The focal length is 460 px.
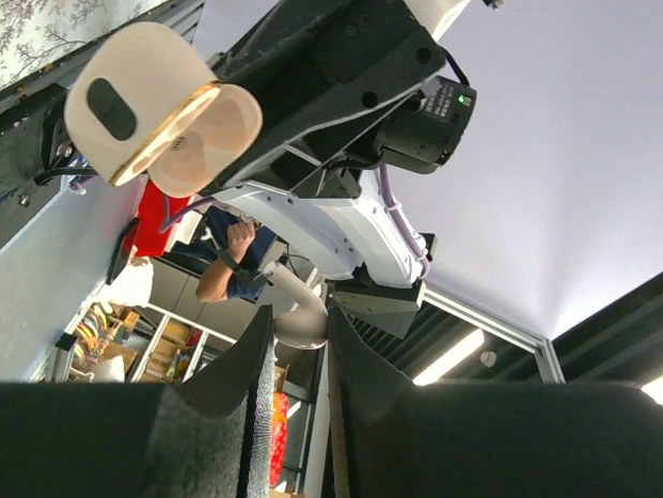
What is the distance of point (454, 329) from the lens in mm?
3539

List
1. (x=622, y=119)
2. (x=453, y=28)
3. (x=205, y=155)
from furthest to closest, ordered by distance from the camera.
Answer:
(x=622, y=119)
(x=453, y=28)
(x=205, y=155)

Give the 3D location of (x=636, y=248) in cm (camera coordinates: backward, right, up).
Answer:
(-86.3, 56.0, 0.1)

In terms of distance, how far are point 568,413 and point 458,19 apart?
70.7 cm

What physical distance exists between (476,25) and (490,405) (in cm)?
71.2

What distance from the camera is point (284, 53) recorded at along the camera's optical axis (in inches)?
7.79

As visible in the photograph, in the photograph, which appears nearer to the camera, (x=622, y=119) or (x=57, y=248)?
(x=57, y=248)

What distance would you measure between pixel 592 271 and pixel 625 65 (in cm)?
41.1

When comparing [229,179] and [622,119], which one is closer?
[229,179]

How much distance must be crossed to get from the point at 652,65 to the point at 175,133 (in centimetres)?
73.3

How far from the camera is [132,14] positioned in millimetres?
436

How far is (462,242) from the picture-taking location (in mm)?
909

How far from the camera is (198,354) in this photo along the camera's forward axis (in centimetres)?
425.8

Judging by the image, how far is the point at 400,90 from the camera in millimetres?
208

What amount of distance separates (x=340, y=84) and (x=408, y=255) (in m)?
0.32

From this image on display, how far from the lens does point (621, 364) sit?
2253 mm

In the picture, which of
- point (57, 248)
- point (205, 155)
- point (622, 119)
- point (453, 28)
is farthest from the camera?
point (622, 119)

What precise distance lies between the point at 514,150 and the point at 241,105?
701mm

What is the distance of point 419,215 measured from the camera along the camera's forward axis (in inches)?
34.52

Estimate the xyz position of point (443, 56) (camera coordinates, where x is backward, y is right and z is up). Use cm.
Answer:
(-21.0, 5.1, 8.7)

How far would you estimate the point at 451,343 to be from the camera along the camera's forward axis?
3.52 metres

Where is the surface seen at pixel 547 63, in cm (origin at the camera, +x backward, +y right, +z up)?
(-66.4, 30.6, 26.4)
